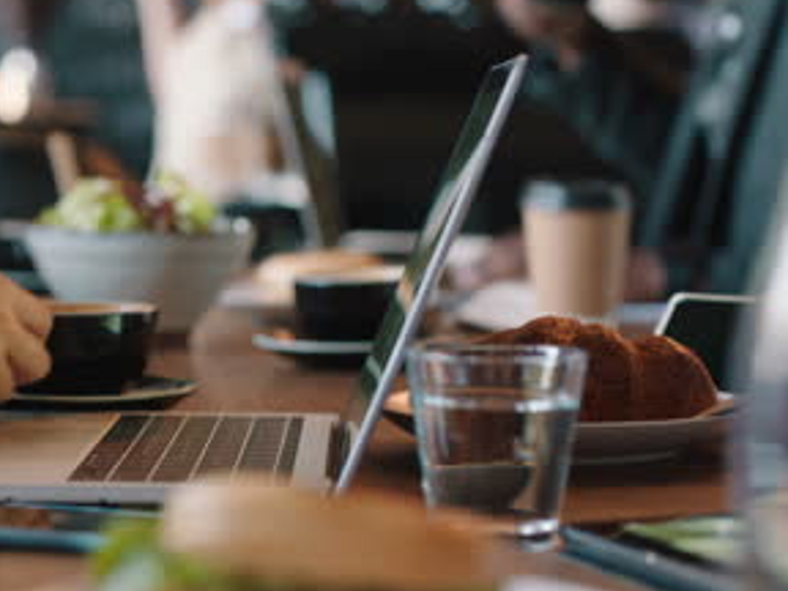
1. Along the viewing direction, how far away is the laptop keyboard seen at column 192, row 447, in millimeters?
1212
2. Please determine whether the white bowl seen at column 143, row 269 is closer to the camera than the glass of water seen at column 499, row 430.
no
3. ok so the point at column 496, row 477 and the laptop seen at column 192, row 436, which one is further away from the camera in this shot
laptop seen at column 192, row 436
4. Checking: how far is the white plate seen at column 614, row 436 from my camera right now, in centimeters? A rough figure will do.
117
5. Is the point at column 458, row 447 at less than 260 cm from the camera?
yes
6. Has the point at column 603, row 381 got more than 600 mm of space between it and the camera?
yes
